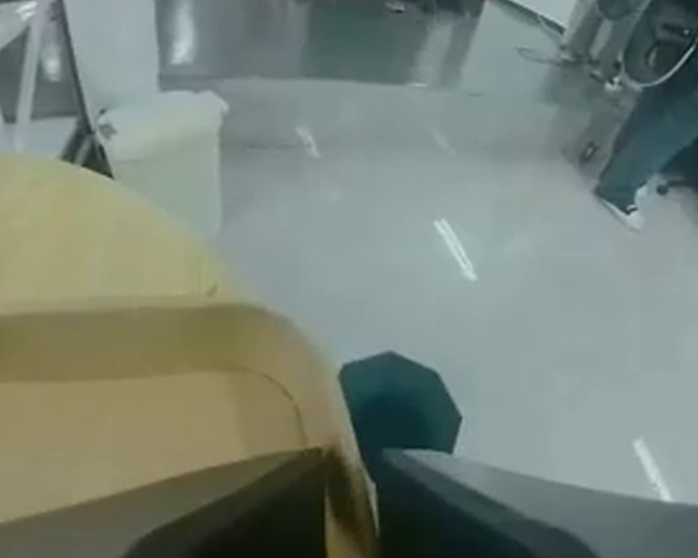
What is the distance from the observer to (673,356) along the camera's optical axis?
116.1cm

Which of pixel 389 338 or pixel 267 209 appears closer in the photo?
pixel 389 338

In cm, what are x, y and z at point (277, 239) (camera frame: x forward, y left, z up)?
(119.6, 22.7, 12.4)

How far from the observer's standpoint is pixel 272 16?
1.832 m

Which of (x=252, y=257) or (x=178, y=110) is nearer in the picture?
(x=178, y=110)

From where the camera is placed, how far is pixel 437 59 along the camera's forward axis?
5.770 feet

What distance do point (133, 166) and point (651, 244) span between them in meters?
2.140

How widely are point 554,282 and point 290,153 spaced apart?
1144mm

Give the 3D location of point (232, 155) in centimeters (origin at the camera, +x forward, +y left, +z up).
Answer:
(143.1, 46.7, 48.6)

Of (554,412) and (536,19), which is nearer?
(554,412)

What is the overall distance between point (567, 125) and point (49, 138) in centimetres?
234.6

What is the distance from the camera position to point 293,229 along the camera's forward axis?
1.234 m

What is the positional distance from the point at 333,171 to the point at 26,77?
1.070 metres

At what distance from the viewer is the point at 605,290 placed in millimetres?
1314

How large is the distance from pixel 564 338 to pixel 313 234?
2.929 ft

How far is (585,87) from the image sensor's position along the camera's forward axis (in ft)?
6.797

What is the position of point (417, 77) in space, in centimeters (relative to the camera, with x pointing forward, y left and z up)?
(152.1, -30.1, 88.6)

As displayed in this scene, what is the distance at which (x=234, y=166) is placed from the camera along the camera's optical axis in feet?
4.565

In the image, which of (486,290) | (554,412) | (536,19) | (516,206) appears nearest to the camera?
(554,412)

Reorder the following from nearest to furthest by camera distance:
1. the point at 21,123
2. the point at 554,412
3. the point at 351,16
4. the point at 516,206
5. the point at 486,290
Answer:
1. the point at 21,123
2. the point at 554,412
3. the point at 486,290
4. the point at 516,206
5. the point at 351,16

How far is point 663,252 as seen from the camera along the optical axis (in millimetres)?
1556

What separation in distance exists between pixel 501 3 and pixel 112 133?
500.6 centimetres

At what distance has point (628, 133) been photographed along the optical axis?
4.683 feet
